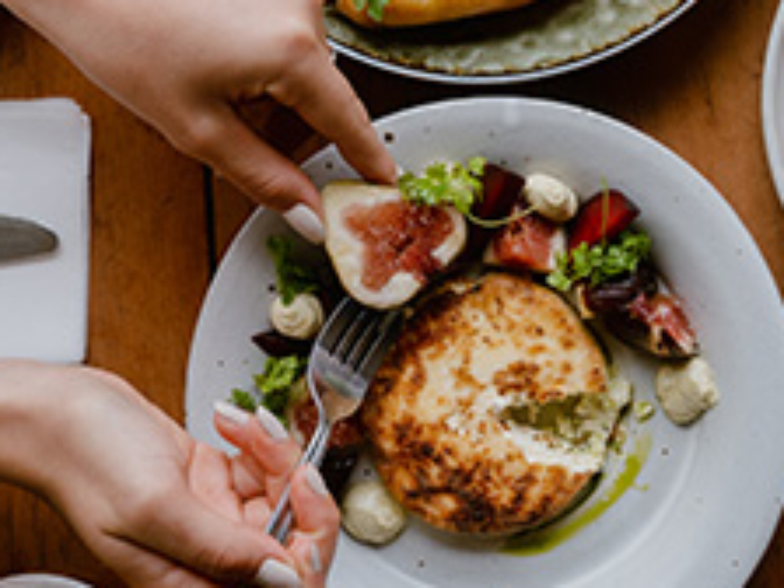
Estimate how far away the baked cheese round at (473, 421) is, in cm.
76.5
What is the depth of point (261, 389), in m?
0.751
